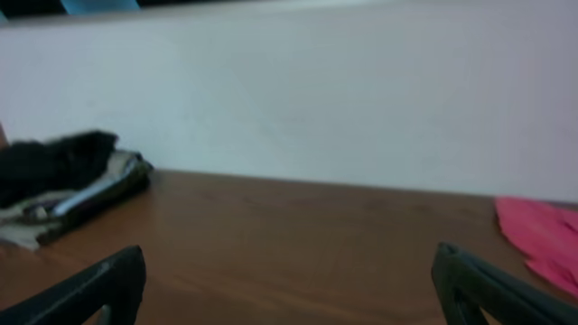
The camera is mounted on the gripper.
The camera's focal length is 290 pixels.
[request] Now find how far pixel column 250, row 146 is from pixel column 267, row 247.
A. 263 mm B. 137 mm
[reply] A.
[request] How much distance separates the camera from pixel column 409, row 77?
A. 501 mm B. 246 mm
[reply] A.
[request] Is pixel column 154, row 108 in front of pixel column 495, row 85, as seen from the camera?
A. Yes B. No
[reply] B.
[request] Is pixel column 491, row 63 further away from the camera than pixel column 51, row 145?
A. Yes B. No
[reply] B.
